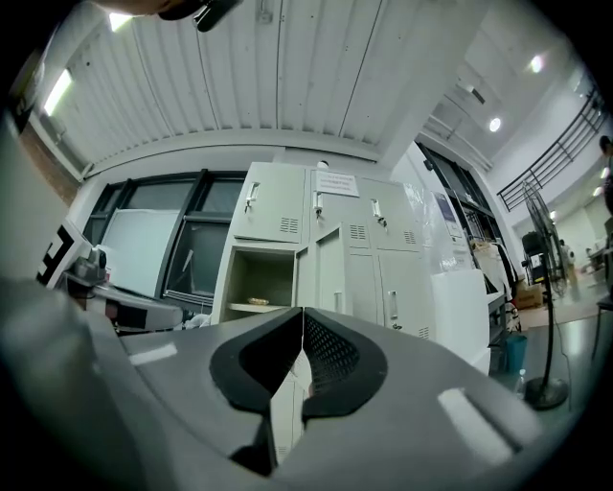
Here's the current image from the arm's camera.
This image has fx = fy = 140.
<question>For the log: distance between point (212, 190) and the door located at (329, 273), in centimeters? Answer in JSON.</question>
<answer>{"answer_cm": 189.3}</answer>
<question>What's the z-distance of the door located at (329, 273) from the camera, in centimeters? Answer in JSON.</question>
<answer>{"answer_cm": 33.8}</answer>
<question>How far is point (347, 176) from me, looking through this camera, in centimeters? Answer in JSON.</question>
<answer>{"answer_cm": 71.6}</answer>
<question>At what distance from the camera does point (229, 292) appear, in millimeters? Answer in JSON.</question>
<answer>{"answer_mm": 484}</answer>
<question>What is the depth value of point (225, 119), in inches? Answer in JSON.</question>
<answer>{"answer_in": 47.7}</answer>
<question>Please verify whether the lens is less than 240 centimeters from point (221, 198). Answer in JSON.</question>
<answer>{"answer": true}</answer>
